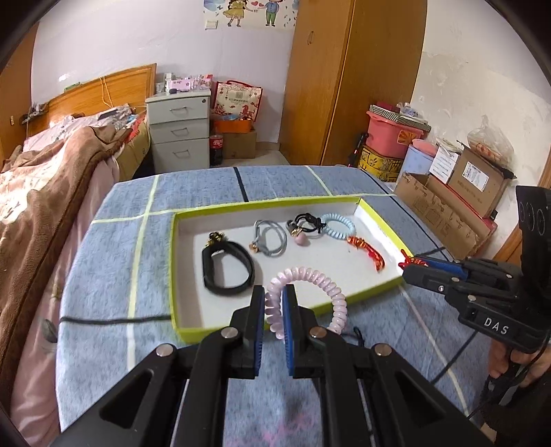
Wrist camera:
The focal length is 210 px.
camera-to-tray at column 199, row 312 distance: 7.2 inches
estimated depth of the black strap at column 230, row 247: 9.1 inches
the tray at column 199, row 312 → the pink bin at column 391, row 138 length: 44.4 inches
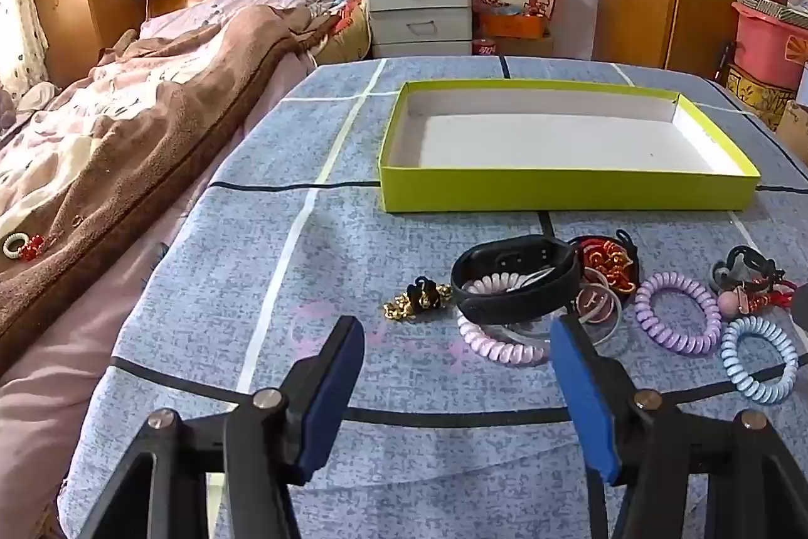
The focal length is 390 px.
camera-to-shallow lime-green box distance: 12.1 inches
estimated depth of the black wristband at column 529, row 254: 7.8 inches
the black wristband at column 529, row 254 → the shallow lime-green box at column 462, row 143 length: 5.5 inches
